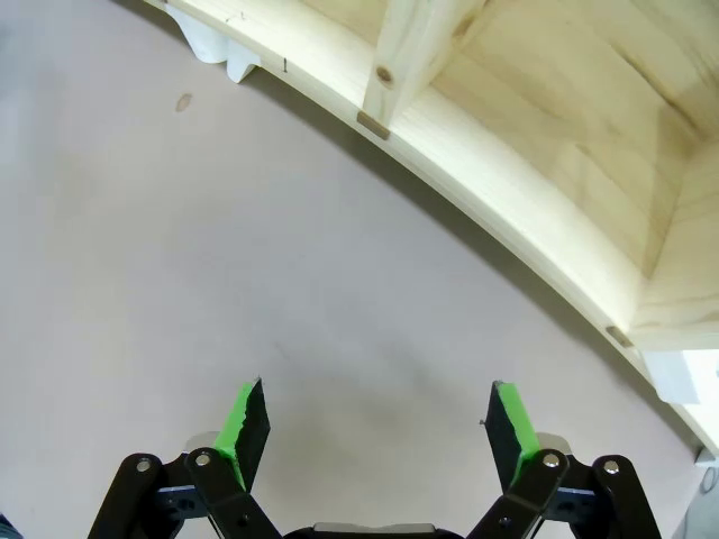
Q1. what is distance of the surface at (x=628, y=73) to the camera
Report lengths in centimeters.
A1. 22.7 centimeters

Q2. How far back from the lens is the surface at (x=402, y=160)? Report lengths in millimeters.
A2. 219 millimeters

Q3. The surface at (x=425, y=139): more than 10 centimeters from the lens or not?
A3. Yes

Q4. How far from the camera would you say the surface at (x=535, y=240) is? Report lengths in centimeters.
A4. 20.0 centimeters

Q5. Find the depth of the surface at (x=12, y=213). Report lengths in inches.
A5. 9.1 inches

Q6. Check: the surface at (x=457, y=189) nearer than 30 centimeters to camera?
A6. Yes

